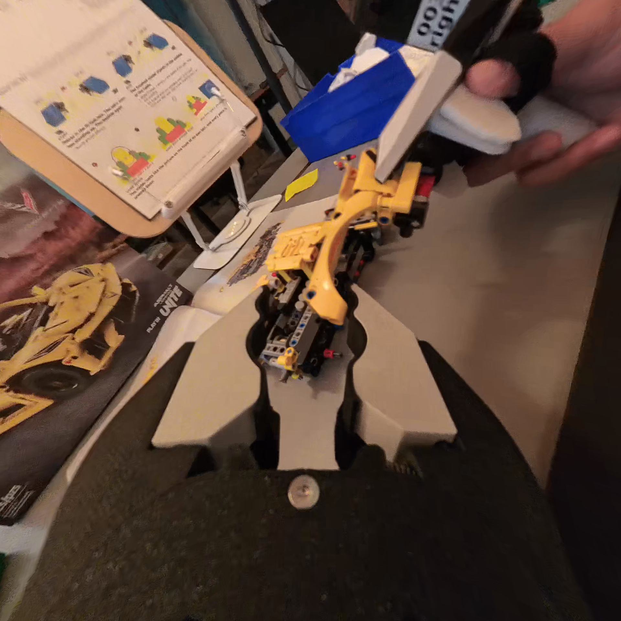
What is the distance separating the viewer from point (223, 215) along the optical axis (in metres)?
3.006

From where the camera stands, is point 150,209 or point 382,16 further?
point 150,209

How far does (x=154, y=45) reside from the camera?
0.429 m

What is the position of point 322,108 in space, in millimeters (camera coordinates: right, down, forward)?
(22, -372, 480)

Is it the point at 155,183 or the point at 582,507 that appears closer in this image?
the point at 582,507

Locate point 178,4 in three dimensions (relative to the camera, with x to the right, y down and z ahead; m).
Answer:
(-1.686, -3.902, 3.324)

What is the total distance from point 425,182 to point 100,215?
45.5cm

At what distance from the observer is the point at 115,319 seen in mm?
410

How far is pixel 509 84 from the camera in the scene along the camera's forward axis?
0.411ft

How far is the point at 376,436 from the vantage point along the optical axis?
0.069 meters

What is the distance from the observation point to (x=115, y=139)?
0.398 meters

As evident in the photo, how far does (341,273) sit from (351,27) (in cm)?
167.0

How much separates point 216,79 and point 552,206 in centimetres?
55.4

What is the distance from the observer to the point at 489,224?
0.225m

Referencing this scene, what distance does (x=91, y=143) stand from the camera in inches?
15.19

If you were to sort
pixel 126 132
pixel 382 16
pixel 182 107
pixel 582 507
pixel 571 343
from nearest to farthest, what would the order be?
1. pixel 582 507
2. pixel 571 343
3. pixel 382 16
4. pixel 126 132
5. pixel 182 107

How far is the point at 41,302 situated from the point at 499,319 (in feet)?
1.706

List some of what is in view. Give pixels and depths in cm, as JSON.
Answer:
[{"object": "stand", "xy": [117, 101], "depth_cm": 40.3}, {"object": "blue bin", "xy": [346, 111], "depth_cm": 46.4}]
